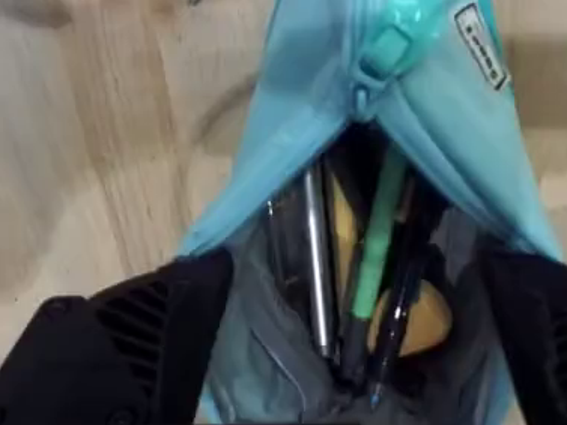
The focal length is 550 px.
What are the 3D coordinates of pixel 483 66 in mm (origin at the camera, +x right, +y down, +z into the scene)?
(72, -53, 191)

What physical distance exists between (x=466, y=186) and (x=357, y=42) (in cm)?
6.1

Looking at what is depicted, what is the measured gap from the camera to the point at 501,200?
17.8cm

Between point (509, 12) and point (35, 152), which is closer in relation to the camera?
point (509, 12)

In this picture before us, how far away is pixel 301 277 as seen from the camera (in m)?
0.245

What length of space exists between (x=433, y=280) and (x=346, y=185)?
2.23 inches

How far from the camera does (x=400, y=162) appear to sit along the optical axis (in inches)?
8.67

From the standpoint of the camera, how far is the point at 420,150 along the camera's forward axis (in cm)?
18.3

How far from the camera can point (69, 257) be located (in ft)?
0.985

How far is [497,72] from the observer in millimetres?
193

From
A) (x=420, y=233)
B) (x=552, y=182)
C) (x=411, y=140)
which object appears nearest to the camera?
(x=411, y=140)

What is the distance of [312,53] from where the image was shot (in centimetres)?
20.0

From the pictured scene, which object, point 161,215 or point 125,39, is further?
point 161,215

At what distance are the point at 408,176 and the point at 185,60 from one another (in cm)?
11.4

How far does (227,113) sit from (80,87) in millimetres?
69

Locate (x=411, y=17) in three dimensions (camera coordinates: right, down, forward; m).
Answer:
(0.042, -0.065, 0.179)

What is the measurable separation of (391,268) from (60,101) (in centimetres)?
17.3

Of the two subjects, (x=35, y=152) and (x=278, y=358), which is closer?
(x=278, y=358)

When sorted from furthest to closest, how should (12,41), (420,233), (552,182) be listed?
(12,41)
(552,182)
(420,233)

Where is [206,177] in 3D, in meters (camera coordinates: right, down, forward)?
(-0.036, -0.017, 0.274)

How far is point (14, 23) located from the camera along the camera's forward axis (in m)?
0.265

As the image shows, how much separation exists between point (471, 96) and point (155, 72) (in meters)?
0.146

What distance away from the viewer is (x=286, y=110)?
0.655ft
